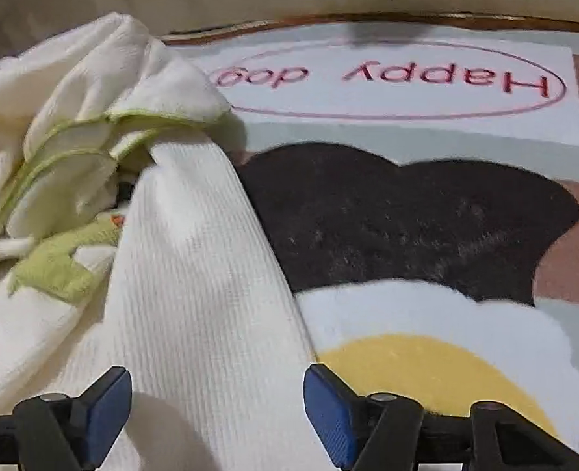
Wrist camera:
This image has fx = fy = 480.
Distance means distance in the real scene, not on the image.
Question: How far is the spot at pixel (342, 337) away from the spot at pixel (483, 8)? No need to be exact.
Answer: 30 cm

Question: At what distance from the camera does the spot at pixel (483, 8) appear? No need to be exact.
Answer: 34 cm

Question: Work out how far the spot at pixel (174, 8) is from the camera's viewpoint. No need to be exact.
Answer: 47 cm

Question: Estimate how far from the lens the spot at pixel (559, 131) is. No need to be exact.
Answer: 24 cm

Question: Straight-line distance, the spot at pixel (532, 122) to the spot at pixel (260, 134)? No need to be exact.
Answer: 17 cm

